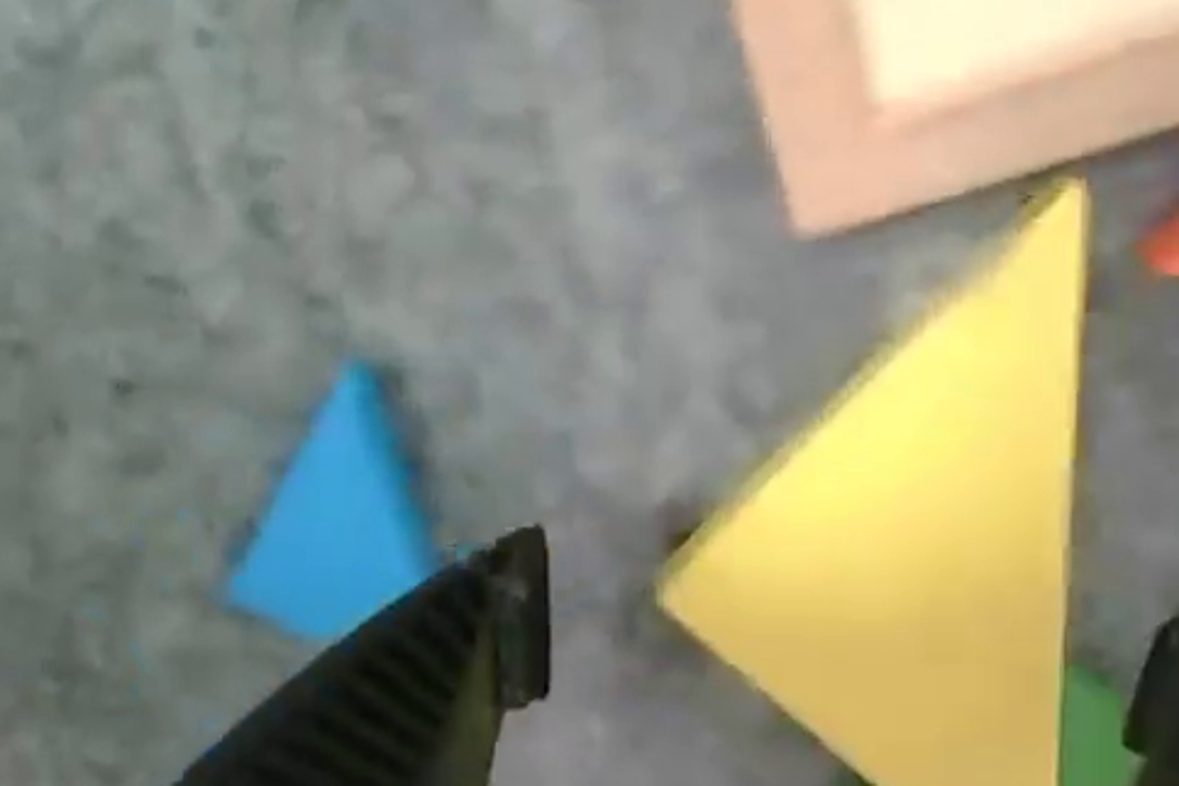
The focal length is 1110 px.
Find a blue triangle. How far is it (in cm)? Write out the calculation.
Position in the image: (345, 543)
Endpoints: (283, 477), (437, 556)
Apparent size = √((437 - 283)² + (556 - 477)²) = 173 px
Physical size ≈ 2.3 cm
Depth = focal length × physical size / apparent size = 1110 × 2.3 / 173 = 14.8 cm
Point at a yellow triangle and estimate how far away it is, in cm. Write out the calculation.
Position in the image: (882, 579)
Endpoints: (702, 530), (1065, 549)
Apparent size = √((1065 - 702)² + (549 - 530)²) = 363 px
Physical size ≈ 4.4 cm
Depth = focal length × physical size / apparent size = 1110 × 4.4 / 363 = 13.5 cm
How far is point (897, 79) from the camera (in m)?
0.12
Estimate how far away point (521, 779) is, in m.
0.17
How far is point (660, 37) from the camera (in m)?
0.12
